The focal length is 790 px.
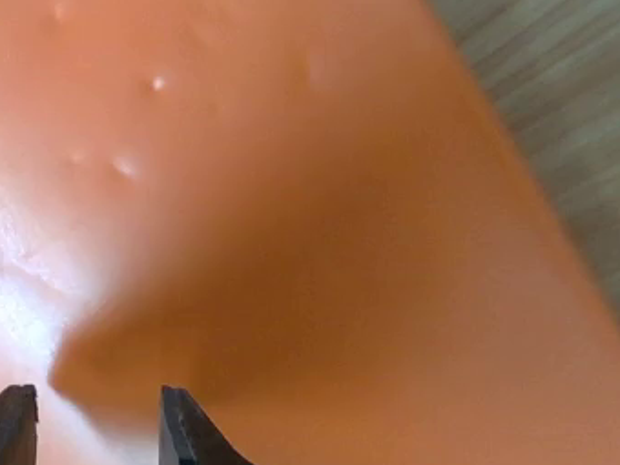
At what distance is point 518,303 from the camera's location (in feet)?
0.499

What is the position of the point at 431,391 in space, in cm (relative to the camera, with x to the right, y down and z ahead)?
(2.2, 3.0, 15.3)

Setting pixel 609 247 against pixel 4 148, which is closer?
pixel 4 148

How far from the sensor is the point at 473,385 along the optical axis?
15.3 cm

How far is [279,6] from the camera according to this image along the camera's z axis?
144 mm

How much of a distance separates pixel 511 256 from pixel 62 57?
0.088m

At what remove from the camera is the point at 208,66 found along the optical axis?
0.143 m

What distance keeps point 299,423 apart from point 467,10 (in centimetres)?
8.9

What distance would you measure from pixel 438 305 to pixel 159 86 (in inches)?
2.54

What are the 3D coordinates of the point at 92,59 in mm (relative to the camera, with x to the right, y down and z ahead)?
(-40, -32, 141)

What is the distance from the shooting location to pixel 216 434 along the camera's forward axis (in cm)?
11.2

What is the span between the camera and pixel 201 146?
14.5cm

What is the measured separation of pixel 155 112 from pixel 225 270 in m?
0.032

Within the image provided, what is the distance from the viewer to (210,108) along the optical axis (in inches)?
5.68

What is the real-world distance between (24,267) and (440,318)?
0.078m

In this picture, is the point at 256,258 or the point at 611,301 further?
the point at 611,301

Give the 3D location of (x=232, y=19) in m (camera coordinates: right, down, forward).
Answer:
(-0.014, -0.038, 0.143)

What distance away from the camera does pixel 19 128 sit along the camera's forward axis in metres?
0.141

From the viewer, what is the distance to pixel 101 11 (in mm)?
140
